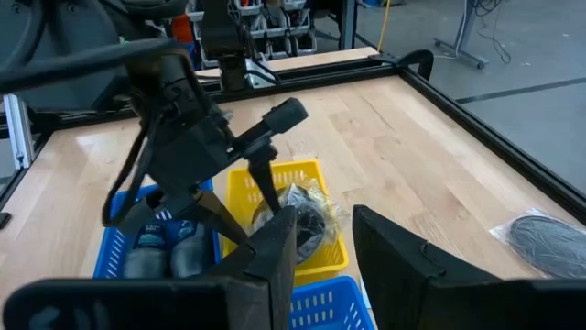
How far forward along the gripper's pointing direction does the blue tray at column 116, row 243 sit relative to the gripper's fingertips?
A: 16.4 cm B: 24.4 cm
A: 16.4 cm
Left or right of the gripper: the blue tray at column 116, row 243?
A: right B: left
B: left
The blue tray at column 116, row 243 relative to the end effector axis, up/down, as seen from the wrist camera?
A: 12.7 cm down B: 12.7 cm up
A: 12.7 cm down
